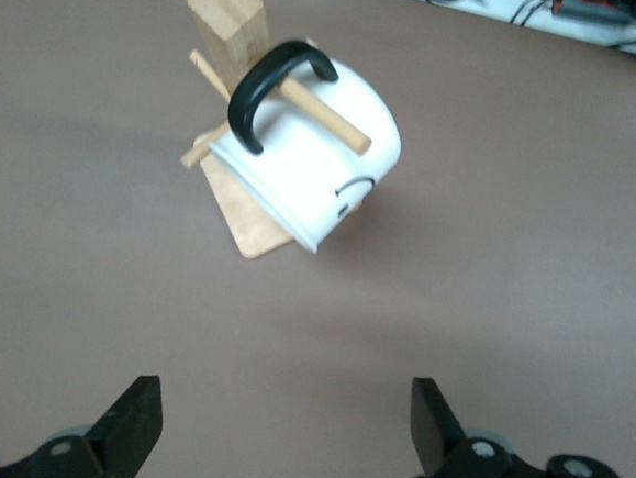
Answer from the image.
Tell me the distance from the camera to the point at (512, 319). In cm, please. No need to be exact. 51
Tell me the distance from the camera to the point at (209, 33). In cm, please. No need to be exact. 20
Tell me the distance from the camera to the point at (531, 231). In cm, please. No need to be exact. 52
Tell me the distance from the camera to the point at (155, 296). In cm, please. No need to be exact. 51
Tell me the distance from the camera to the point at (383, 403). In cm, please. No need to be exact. 50
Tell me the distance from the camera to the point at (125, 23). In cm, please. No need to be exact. 53
